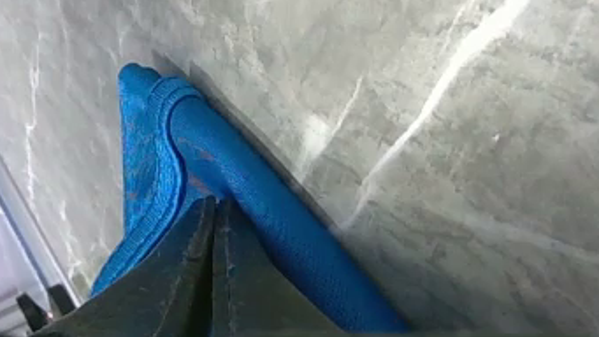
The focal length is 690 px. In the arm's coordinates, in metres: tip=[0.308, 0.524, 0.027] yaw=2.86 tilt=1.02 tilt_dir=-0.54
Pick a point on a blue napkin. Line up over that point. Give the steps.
Blue napkin: at (183, 153)
Where the gripper would land: (248, 205)
Offset right in the picture ~ -0.012 m
Offset up in the picture ~ 0.009 m
Picture right, in the arm's axes = (cos(yaw), sin(yaw)) = (cos(2.86), sin(2.86)) = (-0.961, 0.278)
Picture up, in the arm's axes = (-sin(yaw), cos(yaw)) = (-0.278, -0.961)
Move = offset right * picture right + offset up * picture up = -0.012 * (-0.961, 0.278) + 0.009 * (-0.278, -0.961) = (0.009, -0.012) m
Target = tip + move = (0.308, 0.524) + (0.009, -0.012) = (0.317, 0.512) m
Distance to move = sqrt(0.009**2 + (-0.012)**2) = 0.015 m
Already lined up (within 0.02 m)? 0.015 < 0.02, so yes
